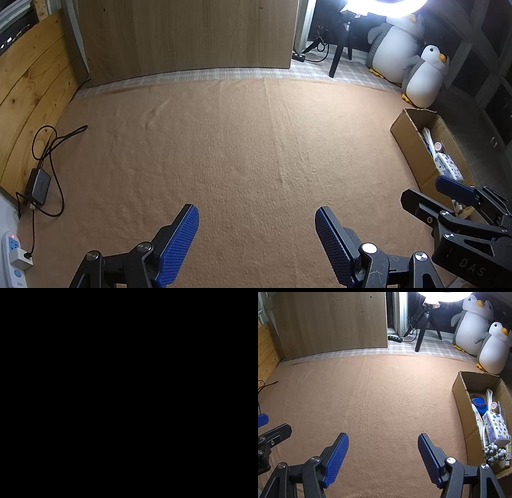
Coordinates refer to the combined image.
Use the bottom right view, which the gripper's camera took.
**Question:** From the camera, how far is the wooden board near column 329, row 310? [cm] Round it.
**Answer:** 37 centimeters

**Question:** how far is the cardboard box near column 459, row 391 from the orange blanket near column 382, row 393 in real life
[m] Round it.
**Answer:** 0.20 meters

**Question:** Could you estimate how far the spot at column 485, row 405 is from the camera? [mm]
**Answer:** 248 millimeters

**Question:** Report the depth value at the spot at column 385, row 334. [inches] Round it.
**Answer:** 17 inches

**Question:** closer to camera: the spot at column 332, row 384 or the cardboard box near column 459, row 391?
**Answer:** the cardboard box near column 459, row 391

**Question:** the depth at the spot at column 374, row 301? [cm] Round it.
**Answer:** 35 centimeters

